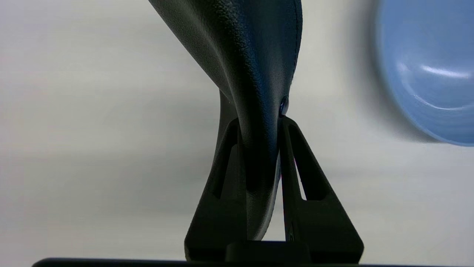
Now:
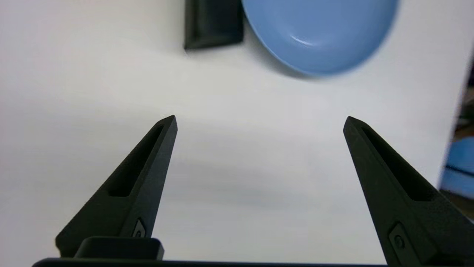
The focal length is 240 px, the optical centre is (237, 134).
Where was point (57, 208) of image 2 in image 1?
out of view
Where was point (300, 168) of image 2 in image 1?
[455, 231]
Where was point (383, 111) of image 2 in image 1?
out of view
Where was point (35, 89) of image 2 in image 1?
[156, 208]
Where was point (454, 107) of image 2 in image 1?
out of view
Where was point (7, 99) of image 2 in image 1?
[132, 226]
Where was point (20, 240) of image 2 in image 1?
out of view
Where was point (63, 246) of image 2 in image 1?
on the gripper
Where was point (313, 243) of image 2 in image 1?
out of view
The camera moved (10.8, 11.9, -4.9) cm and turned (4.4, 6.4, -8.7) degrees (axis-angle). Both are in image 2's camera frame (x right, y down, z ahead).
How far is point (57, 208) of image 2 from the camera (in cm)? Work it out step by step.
Match in image 1: out of view, so can't triangulate
Depth ≈ 26.4 cm
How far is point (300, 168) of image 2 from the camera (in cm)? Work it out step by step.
Match in image 1: (455, 231)
Lens distortion: small
With the camera's turn undone = (455, 231) rotated by (-4.4, -6.4, 8.7) degrees = (400, 272)
Shift in y = 272 - 168 = 104 px
Pixels from centre = 272 - 134 = 138 px
Depth = (focal length · move down - pixels from centre · move ahead) / shift = (240 · 11.9 - 138 · (-4.9)) / 104 = (2856 - (-676.2)) / 104 = 3532.2 / 104 = 34.0 cm
